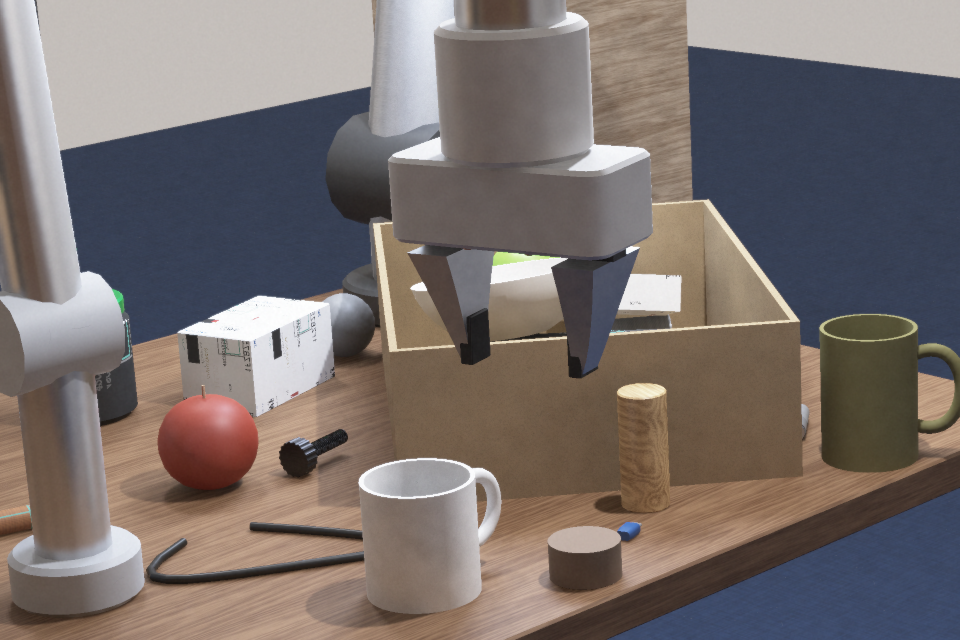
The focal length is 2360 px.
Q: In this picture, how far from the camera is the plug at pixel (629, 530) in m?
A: 1.64 metres
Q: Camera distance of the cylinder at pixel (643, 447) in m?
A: 1.68 metres
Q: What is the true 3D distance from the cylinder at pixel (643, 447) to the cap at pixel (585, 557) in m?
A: 0.15 metres
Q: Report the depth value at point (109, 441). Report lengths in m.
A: 1.92 metres
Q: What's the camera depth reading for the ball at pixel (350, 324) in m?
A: 2.08 metres
